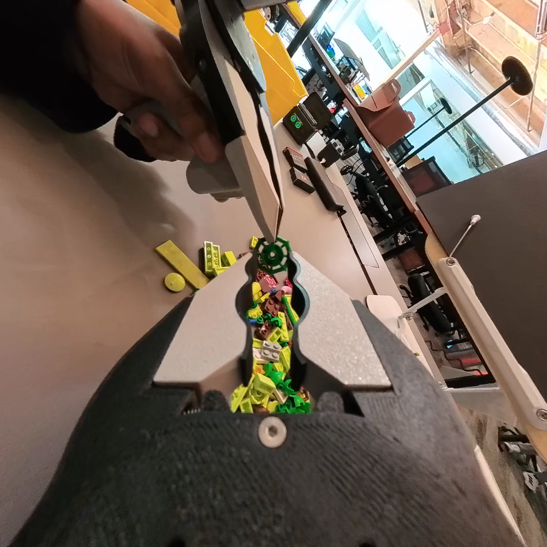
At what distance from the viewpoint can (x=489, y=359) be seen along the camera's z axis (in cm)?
28.4

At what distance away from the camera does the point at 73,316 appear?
5.19 inches

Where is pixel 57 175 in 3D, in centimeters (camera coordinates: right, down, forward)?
(-15.1, -6.8, 16.0)

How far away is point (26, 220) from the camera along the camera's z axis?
138 mm

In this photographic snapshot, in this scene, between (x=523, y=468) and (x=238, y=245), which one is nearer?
(x=238, y=245)

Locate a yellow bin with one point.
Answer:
(275, 59)

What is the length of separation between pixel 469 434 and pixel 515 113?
7026 mm

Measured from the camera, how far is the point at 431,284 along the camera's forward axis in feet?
7.228

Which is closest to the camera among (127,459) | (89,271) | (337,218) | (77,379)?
(127,459)

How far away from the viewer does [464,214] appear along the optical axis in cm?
35.7

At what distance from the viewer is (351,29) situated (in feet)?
15.790

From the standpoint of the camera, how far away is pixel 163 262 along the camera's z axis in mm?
185

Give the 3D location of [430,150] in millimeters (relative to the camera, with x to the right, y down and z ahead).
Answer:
(3429, -2684, 4999)

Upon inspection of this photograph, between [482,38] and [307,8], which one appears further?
[482,38]

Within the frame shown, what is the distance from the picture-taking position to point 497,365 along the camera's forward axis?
275 mm

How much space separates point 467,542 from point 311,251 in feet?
1.105

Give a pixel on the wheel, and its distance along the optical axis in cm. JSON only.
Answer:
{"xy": [271, 254], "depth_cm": 16.6}

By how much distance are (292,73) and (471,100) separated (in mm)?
6779

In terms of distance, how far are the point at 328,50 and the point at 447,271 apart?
259.39 inches
